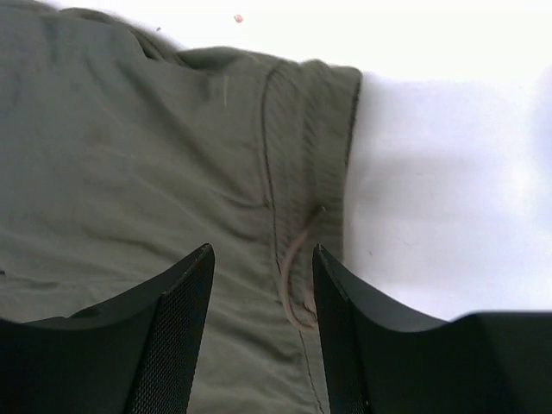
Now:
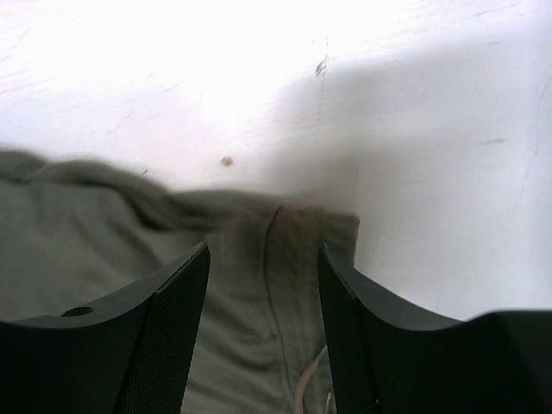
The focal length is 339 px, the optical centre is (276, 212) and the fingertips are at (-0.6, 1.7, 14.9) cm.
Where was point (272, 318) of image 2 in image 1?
[267, 180]
